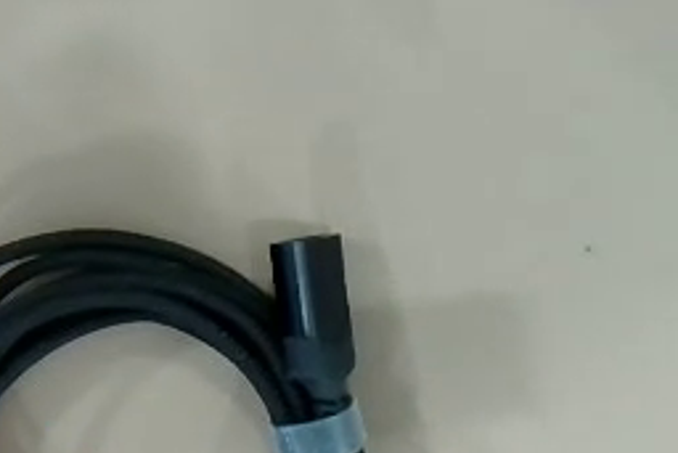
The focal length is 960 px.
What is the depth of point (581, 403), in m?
0.229
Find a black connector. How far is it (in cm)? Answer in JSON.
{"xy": [311, 292], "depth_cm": 20.3}
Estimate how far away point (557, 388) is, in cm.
22.8
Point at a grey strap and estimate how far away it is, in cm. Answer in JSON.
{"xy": [321, 441], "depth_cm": 20.6}
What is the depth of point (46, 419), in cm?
22.9
